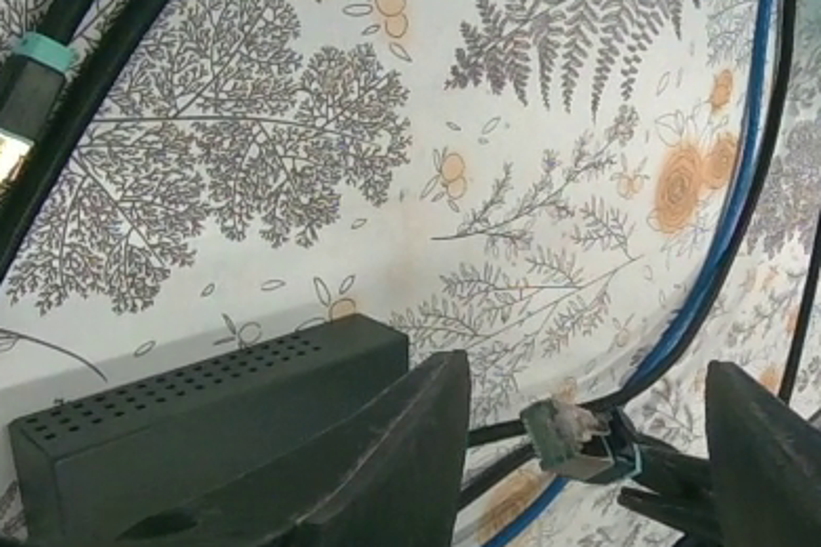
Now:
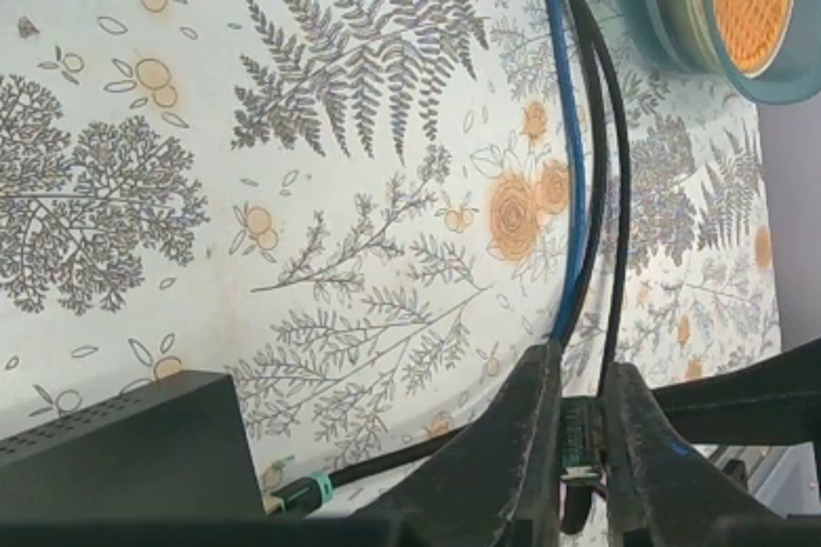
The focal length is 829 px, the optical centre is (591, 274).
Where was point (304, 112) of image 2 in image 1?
[518, 57]
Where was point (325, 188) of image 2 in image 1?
[519, 139]
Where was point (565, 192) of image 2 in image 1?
[729, 168]
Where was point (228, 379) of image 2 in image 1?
[404, 338]
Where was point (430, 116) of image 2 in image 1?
[630, 74]
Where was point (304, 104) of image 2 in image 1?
[520, 47]
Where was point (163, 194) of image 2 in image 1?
[373, 130]
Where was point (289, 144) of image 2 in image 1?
[497, 89]
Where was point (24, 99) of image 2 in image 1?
[267, 14]
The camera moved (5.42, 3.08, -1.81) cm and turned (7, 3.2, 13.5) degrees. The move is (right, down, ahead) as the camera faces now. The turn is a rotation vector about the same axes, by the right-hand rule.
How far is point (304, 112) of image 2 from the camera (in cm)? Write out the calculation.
Same point in image 1: (518, 57)
Lens distortion: small
Corrected for the turn = (518, 57) rotated by (-7, -3.2, -13.5) degrees = (437, 188)
Parallax in x = 437 - 304 = 133 px
Pixels from centre = 437 - 591 = -154 px
Depth = (focal length * move right - pixels from centre * move ahead) / parallax = (829 * 5.42 - (-154) * (-1.81)) / 133 = (4493.18 - 278.74) / 133 = 4214.44 / 133 = 31.7 cm
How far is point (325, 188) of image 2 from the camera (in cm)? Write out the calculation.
Same point in image 1: (519, 139)
Lens distortion: small
Corrected for the turn = (519, 139) rotated by (-7, -3.2, -13.5) degrees = (456, 266)
Parallax in x = 456 - 325 = 131 px
Pixels from centre = 456 - 591 = -135 px
Depth = (focal length * move right - pixels from centre * move ahead) / parallax = (829 * 5.42 - (-135) * (-1.81)) / 131 = (4493.18 - 244.35) / 131 = 4248.83 / 131 = 32.4 cm
